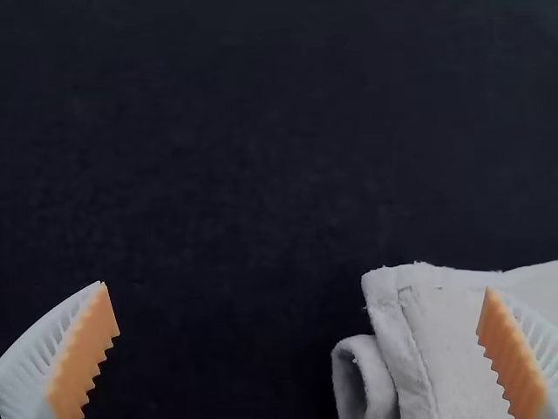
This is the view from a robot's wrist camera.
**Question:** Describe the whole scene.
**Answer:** A folded, light-coloured cloth lies on a plain, very dark surface at the lower right. The two gripper fingers, with ribbed whitish bodies and orange serrated pads, show at the lower left and lower right. The rest of the surface is empty.

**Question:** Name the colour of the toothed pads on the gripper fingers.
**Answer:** Light orange

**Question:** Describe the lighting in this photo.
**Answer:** Dim and fairly even

**Question:** Looking at this photo, what's the depth of the point at (35,61)?
**Answer:** The scene depth at the point at (35,61) is 225 mm.

